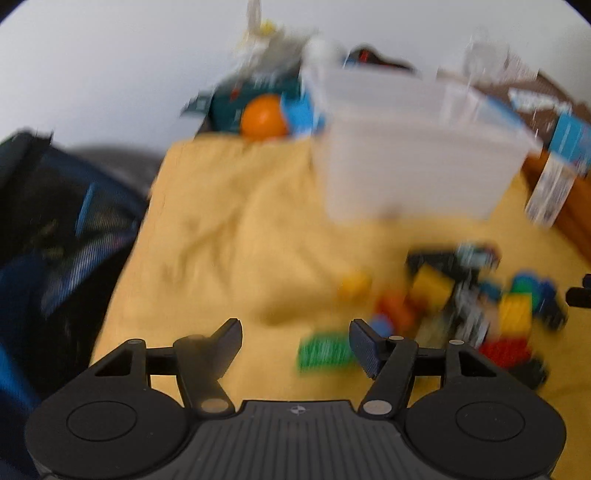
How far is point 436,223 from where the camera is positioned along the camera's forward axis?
295 mm

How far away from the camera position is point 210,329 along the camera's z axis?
0.197 meters

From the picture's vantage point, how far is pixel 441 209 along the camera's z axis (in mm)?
281

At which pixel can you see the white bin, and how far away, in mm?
[417, 155], 219 mm

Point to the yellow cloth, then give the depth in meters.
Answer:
[229, 229], 0.274 meters

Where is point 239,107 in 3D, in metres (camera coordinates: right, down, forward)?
(-0.099, -0.281, 0.433)

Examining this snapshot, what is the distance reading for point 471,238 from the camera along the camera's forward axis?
0.917 feet

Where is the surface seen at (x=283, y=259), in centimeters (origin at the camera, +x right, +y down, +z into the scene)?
(-1.0, -0.4, 24.6)

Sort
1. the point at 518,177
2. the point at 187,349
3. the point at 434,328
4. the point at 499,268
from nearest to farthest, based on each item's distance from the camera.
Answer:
1. the point at 187,349
2. the point at 434,328
3. the point at 499,268
4. the point at 518,177

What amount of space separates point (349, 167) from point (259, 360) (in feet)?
0.581

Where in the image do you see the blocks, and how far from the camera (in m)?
(462, 307), 0.183 m

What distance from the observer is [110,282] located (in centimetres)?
45.5

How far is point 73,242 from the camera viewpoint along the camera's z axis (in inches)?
20.84

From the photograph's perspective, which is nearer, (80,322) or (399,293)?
(399,293)

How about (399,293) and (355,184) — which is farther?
(355,184)

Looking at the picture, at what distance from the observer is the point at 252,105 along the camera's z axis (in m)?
0.404

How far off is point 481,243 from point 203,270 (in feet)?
1.012

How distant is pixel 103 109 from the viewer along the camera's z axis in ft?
1.731

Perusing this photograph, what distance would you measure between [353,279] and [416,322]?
62 millimetres

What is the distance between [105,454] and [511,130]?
16.54 inches
